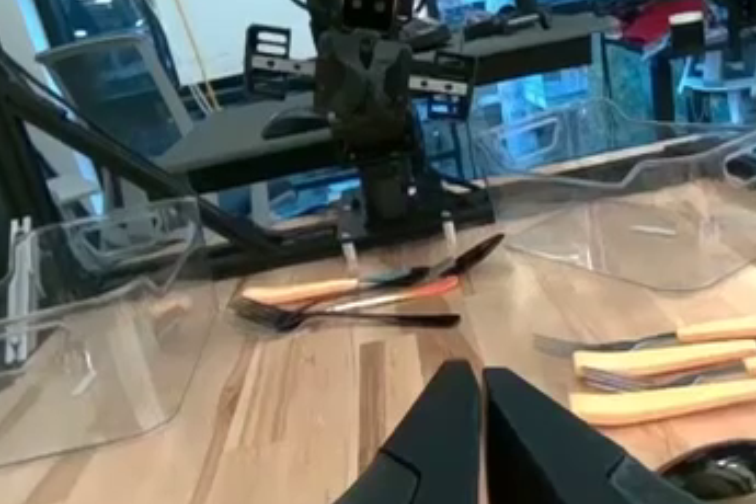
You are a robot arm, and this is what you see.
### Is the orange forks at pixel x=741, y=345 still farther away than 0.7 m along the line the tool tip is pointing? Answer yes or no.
no

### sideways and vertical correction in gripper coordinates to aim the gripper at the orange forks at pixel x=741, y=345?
0.181 m to the right, 0.139 m down

